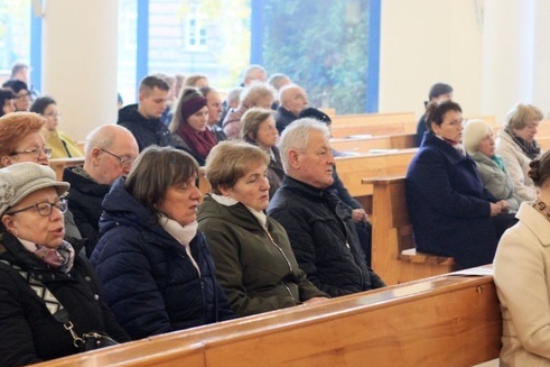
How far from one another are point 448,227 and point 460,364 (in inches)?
122

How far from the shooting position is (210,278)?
3.91 metres

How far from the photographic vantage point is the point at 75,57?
9167 mm

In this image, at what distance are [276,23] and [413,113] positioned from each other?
379 centimetres

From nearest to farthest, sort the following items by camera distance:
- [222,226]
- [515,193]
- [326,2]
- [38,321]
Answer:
[38,321]
[222,226]
[515,193]
[326,2]

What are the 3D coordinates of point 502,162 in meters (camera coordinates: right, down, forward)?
(1.45, -0.14, 7.76)

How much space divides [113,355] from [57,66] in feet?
22.7

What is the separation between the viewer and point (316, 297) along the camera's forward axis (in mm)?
4371

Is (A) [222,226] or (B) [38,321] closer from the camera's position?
(B) [38,321]

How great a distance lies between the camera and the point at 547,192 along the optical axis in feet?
13.4

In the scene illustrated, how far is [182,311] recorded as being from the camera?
3800 mm

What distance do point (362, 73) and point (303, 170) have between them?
1186cm

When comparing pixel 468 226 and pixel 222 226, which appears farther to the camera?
pixel 468 226

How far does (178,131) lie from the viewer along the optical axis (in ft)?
24.8

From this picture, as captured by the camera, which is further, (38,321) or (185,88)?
(185,88)

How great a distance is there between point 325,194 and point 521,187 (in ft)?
10.2

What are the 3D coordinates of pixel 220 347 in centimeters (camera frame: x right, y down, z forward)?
(-12, 36, 267)

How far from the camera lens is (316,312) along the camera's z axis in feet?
10.1

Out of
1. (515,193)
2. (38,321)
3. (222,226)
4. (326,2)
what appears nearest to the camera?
(38,321)

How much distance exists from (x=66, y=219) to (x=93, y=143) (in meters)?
0.51

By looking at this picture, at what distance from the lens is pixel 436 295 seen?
11.5 ft

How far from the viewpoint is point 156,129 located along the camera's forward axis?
23.8ft

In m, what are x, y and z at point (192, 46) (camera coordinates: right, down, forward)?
(-1.20, -1.97, 17.40)
